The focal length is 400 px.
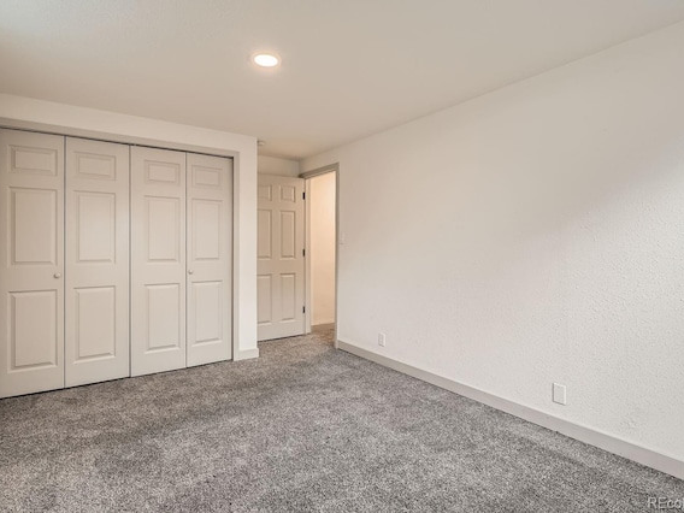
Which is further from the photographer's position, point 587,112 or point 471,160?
point 471,160

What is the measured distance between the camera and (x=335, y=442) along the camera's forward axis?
230 centimetres

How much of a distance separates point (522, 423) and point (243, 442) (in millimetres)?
1769

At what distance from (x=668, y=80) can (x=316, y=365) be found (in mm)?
3272

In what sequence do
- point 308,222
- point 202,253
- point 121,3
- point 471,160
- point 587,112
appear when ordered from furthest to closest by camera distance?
point 308,222 > point 202,253 > point 471,160 > point 587,112 > point 121,3

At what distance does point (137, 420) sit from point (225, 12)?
2.48 meters

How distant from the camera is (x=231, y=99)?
2.98 metres

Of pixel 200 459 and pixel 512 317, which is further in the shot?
pixel 512 317

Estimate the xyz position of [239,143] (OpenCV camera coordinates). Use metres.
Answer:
(-1.03, -1.12, 3.94)

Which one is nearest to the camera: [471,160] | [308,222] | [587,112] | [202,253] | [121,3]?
[121,3]

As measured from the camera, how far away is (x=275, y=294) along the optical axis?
4.85m

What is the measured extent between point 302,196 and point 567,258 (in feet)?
10.9

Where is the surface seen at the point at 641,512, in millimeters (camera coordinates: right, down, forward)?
(1297, 1109, 1722)

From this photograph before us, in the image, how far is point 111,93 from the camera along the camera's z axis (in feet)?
9.40

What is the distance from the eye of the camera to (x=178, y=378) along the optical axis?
3442 mm

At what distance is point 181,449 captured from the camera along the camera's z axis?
2.22 meters

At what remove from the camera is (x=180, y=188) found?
12.0ft

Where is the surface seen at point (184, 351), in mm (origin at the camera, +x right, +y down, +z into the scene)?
(-1489, 895, 3733)

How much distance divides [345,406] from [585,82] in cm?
258

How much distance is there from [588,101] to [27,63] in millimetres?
3364

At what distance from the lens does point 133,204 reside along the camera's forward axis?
11.3ft

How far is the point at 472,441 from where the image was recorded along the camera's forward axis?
2343mm

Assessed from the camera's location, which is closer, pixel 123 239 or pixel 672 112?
pixel 672 112
